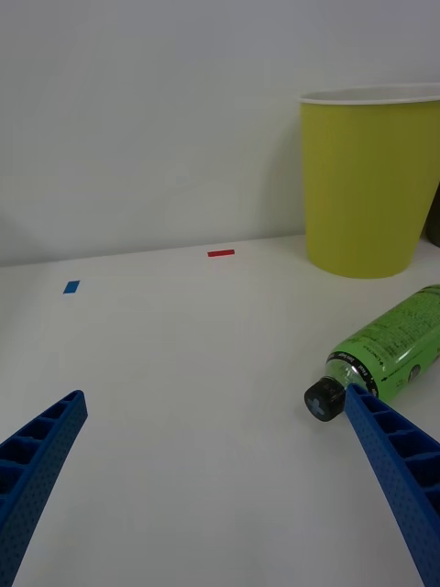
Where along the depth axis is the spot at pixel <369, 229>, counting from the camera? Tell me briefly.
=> About 46.8 centimeters.
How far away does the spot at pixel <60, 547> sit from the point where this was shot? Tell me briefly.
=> 24.6 centimeters, roughly.
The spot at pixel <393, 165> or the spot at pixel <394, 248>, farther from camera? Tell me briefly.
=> The spot at pixel <394, 248>, by depth.
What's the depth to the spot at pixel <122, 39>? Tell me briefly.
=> It's roughly 48.7 centimeters from the lens.
